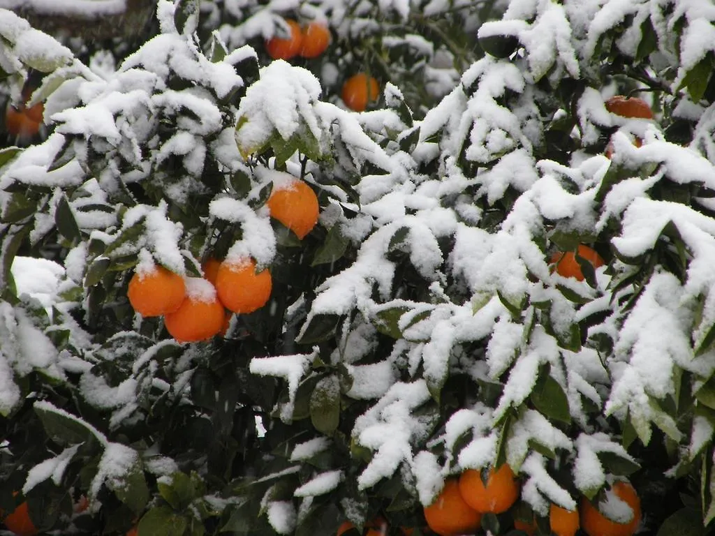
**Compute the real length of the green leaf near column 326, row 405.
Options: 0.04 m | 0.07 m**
0.07 m

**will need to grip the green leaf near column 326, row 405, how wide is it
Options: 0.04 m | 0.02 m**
0.04 m

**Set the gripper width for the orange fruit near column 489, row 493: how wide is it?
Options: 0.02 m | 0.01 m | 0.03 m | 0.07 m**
0.07 m

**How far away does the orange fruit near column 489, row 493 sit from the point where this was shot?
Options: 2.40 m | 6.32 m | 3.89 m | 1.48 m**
1.48 m

